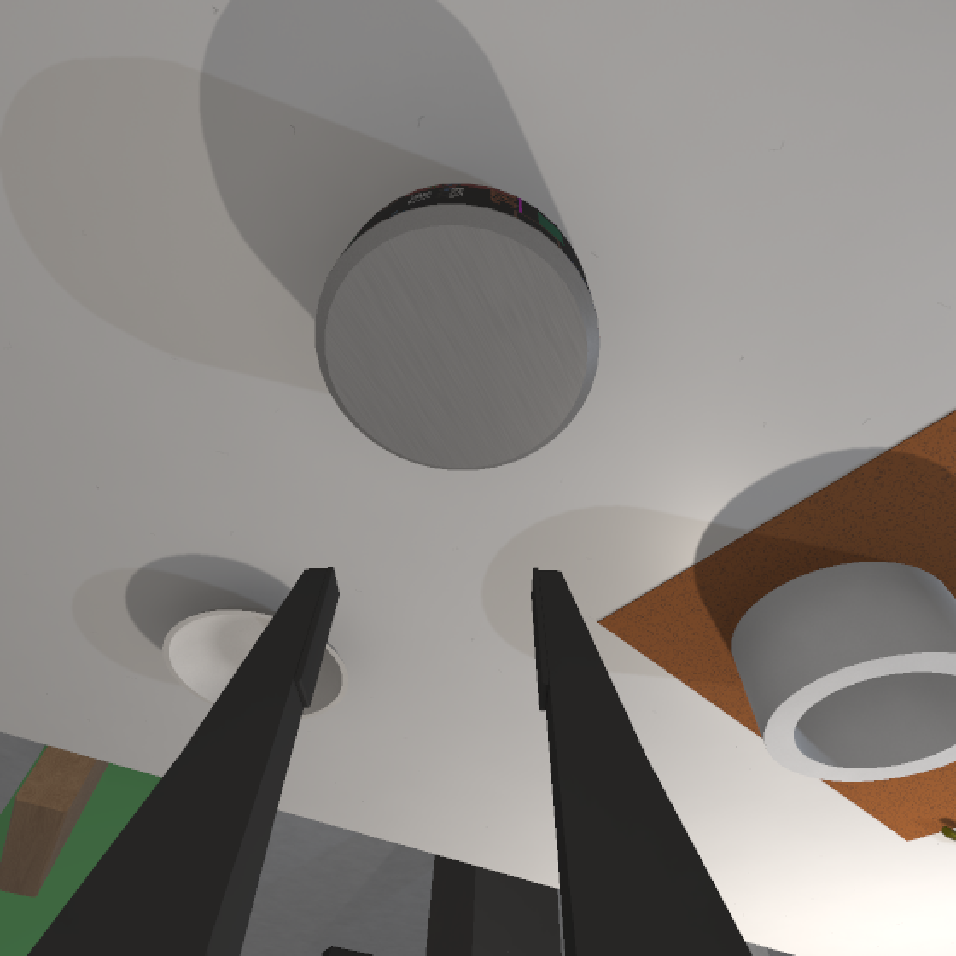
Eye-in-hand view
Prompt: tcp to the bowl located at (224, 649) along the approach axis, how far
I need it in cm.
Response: ~11.4 centimeters.

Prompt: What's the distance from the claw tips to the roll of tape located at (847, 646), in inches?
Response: ~8.1 inches.

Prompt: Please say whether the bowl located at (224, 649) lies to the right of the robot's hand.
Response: No.

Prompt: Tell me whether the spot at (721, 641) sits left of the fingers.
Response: No.

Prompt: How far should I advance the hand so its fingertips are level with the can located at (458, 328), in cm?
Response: ~8.1 centimeters.

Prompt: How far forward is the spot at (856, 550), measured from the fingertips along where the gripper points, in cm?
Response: ~11.1 centimeters.

